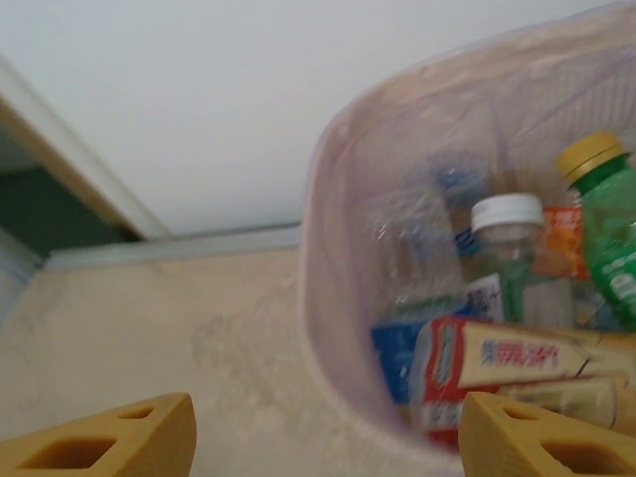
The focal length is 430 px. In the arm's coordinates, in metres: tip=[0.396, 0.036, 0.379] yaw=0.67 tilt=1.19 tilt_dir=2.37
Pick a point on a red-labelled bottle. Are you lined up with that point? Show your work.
Red-labelled bottle: pixel (524, 364)
Spot straight below the gripper: below the image
Gap right in the image ~ 0.053 m
Gap up in the image ~ 0.043 m
Image right, in the arm's axes = (cos(yaw), sin(yaw)) = (cos(0.67), sin(0.67)) = (0.784, 0.621)
Image up, in the arm's axes = (-sin(yaw), cos(yaw)) = (-0.621, 0.784)
Move = gap right * image right + gap up * image up = 0.053 * (0.784, 0.621) + 0.043 * (-0.621, 0.784) = (0.015, 0.067) m
New position = tip + move = (0.396, 0.036) + (0.015, 0.067) = (0.411, 0.103) m
Distance to move = sqrt(0.015**2 + 0.067**2) = 0.069 m
Lined up (within 0.02 m)? 0.069 >= 0.02, so no
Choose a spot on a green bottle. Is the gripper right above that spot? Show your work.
Green bottle: pixel (627, 260)
Spot straight below the gripper: below the image
Gap right in the image ~ 0.113 m
Gap up in the image ~ 0.094 m
Image right, in the arm's axes = (cos(yaw), sin(yaw)) = (cos(0.67), sin(0.67)) = (0.784, 0.621)
Image up, in the arm's axes = (-sin(yaw), cos(yaw)) = (-0.621, 0.784)
Move = gap right * image right + gap up * image up = 0.113 * (0.784, 0.621) + 0.094 * (-0.621, 0.784) = (0.030, 0.144) m
New position = tip + move = (0.396, 0.036) + (0.030, 0.144) = (0.426, 0.180) m
Distance to move = sqrt(0.030**2 + 0.144**2) = 0.147 m
Lined up (within 0.02 m)? 0.147 >= 0.02, so no
